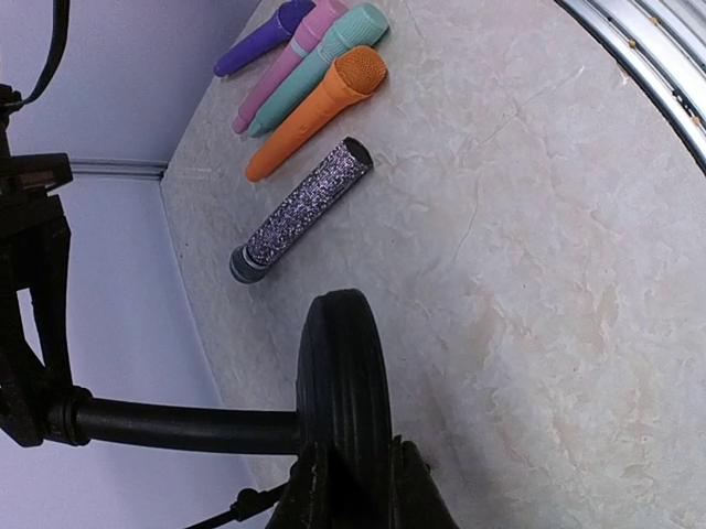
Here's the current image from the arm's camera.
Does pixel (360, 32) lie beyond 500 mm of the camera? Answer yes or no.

No

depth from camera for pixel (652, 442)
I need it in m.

Approx. 0.21 m

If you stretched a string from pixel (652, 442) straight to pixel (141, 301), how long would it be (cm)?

Approx. 76 cm

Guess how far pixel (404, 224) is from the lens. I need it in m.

Approx. 0.35 m

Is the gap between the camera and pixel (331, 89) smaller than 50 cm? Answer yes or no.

Yes

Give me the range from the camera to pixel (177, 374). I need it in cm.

Approx. 63 cm

